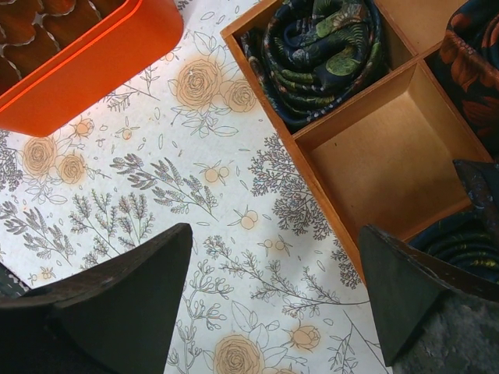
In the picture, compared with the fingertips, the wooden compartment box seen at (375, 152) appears higher.
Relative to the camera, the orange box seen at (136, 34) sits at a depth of 25 cm.
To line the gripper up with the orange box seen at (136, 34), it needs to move 11 cm to the left.
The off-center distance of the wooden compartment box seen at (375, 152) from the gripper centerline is 7 cm to the right.
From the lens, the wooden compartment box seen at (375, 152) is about 23 cm away.
